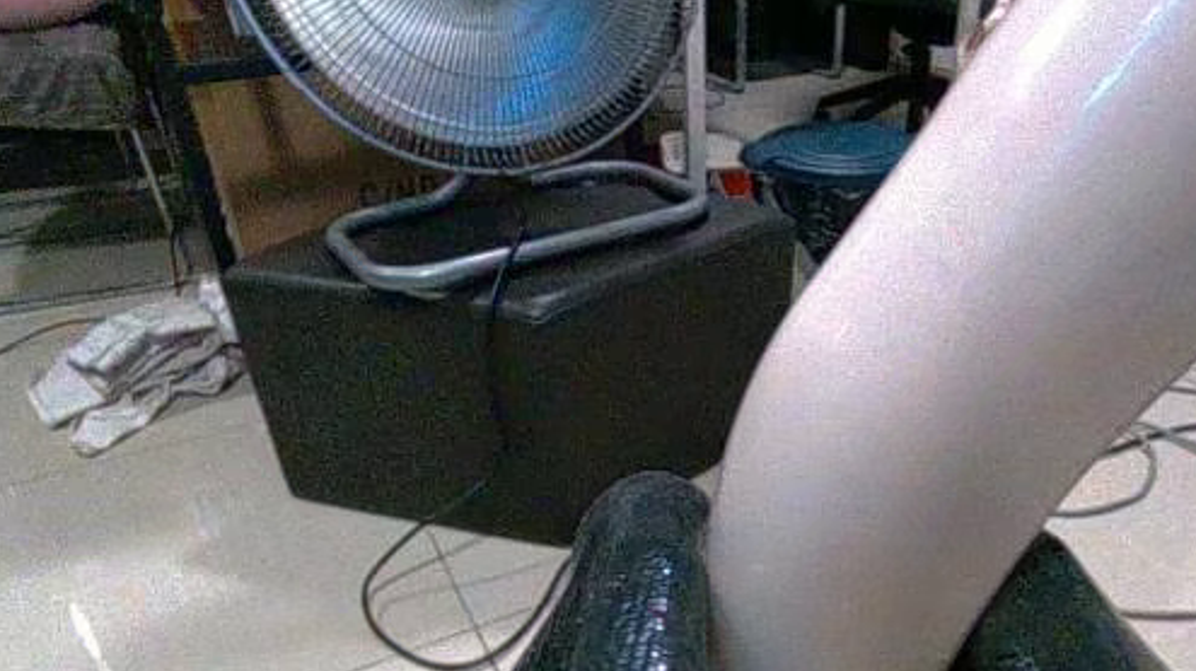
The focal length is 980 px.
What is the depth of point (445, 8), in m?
0.852
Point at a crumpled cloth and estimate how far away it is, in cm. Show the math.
Pixel: (126, 365)
Edges: (111, 316), (159, 410)
Span in pixels = √((159 − 111)² + (410 − 316)²) = 106 px
True span ≈ 13.6 cm
Distance = focal length × true span / span in pixels = 980 × 13.6 / 106 = 125.7 cm
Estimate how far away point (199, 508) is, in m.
1.074
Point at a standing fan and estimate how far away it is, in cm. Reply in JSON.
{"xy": [453, 1], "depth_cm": 85.2}
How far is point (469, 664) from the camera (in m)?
0.898
